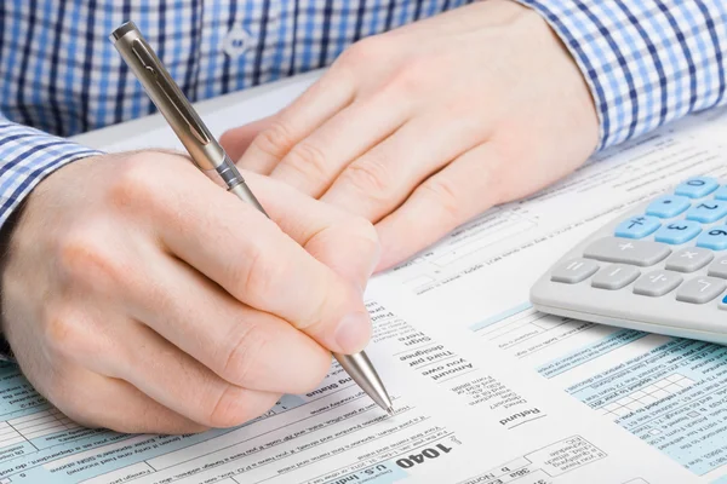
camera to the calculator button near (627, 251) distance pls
Estimated at 487 mm.
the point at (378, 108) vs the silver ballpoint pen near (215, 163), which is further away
The point at (378, 108).
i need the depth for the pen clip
Maybe 430 mm.
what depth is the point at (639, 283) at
Looks like 466 mm.
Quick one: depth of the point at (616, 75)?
I'd estimate 607 mm.
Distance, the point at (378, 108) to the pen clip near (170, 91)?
About 147 mm apart.
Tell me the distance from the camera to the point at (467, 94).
Approximately 573 mm.
